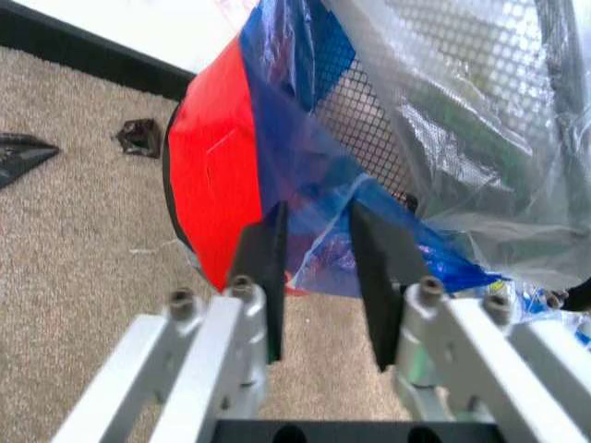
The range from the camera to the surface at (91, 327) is 32.2cm.
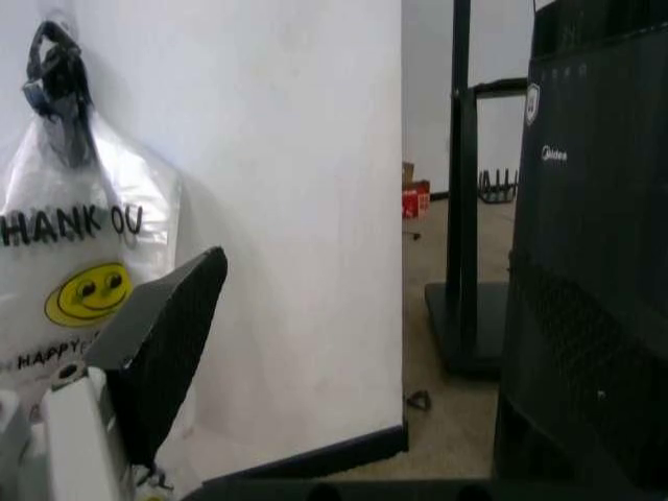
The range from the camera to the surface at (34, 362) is 46.8cm.
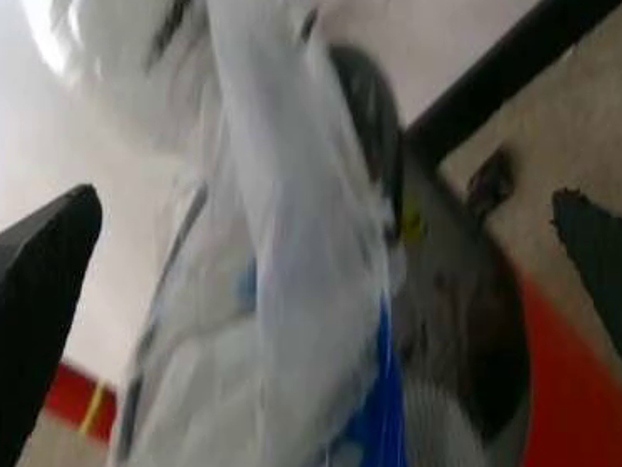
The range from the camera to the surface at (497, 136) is 56.4cm.
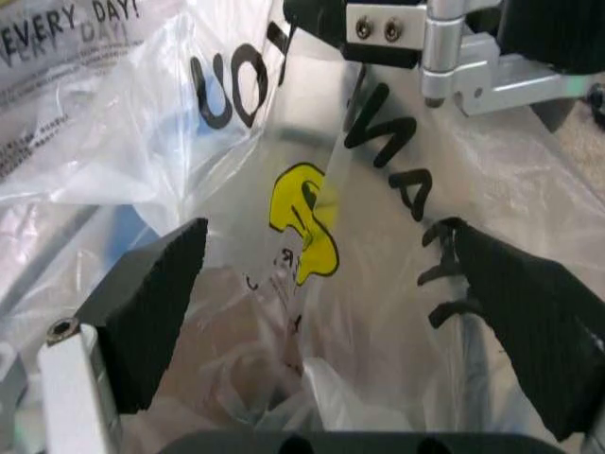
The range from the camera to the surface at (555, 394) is 7.6cm.
